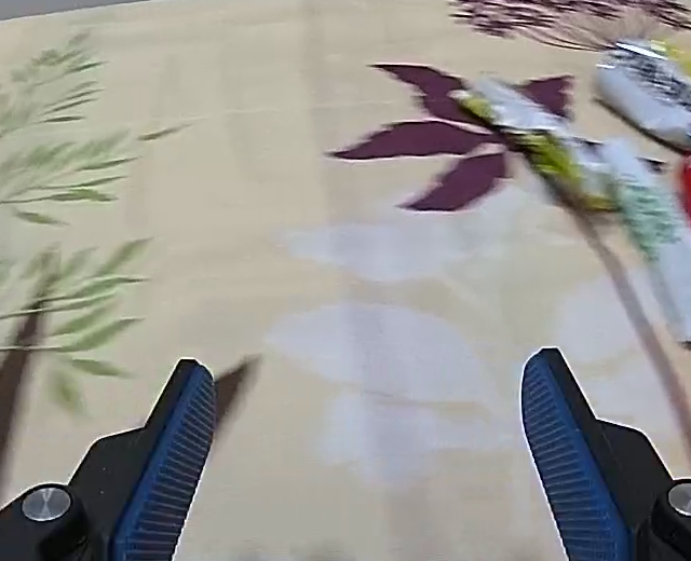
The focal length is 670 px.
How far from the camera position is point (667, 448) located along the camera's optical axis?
0.548 ft

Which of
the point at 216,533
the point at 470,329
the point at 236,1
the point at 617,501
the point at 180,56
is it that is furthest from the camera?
the point at 236,1

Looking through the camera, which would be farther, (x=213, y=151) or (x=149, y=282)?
(x=213, y=151)

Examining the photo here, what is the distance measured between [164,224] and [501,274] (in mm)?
120

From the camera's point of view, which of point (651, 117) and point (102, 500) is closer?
point (102, 500)

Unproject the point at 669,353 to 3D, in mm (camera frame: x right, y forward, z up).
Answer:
(101, 190, -25)

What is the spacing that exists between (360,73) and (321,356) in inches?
6.76

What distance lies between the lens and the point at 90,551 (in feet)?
0.241

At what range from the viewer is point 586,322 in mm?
201

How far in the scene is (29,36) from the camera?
36.5cm

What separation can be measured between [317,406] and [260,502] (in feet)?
0.109

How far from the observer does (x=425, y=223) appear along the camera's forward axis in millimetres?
234

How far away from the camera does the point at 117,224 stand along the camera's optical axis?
0.772ft

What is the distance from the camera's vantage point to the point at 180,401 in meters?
0.106

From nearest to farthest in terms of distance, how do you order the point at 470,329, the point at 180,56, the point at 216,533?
the point at 216,533
the point at 470,329
the point at 180,56

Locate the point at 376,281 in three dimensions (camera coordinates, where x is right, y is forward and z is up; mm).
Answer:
(10, 216, 0)

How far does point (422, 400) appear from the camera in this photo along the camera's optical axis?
7.20 inches

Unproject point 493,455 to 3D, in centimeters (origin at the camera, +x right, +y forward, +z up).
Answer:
(3.9, 17.0, -4.7)

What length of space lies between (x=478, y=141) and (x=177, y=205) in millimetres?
126

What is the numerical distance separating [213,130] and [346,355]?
13.5 centimetres

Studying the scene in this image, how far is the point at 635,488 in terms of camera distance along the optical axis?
0.081 m

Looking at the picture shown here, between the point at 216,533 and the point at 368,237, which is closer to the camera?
the point at 216,533

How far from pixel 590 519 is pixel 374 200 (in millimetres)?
174
